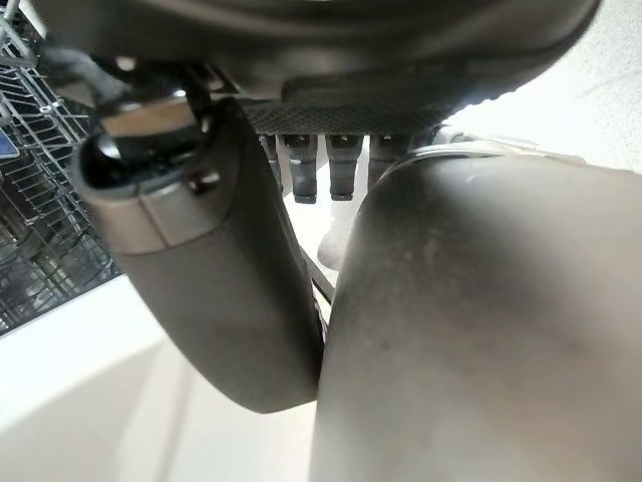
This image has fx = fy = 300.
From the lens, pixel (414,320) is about 6.0 cm away.
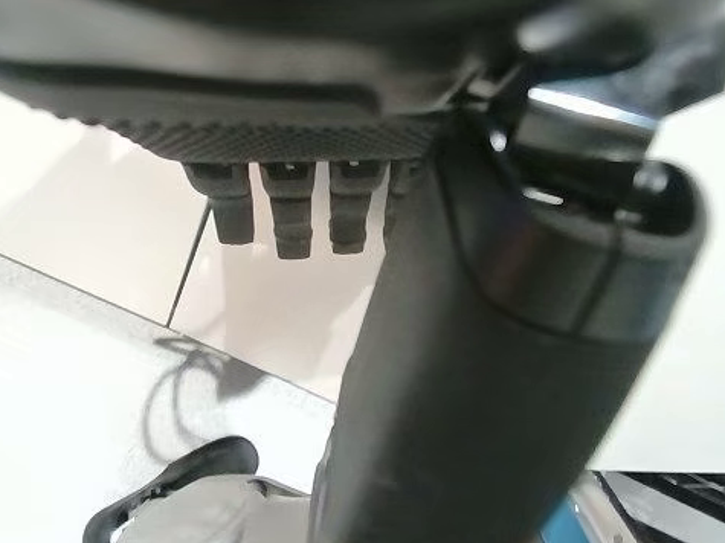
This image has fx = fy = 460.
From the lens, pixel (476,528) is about 6.1 cm away.
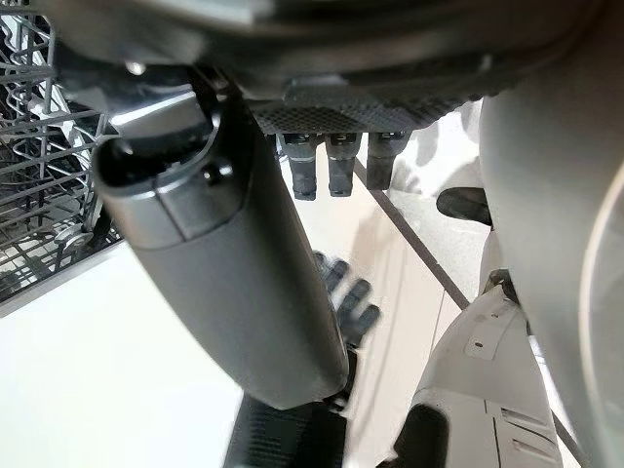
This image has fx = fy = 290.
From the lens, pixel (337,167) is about 16.7 cm away.
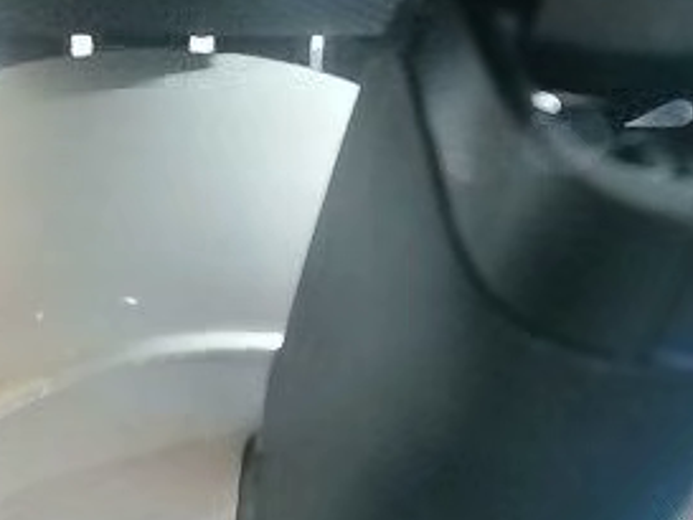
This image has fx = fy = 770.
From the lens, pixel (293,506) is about 7.5 cm away.
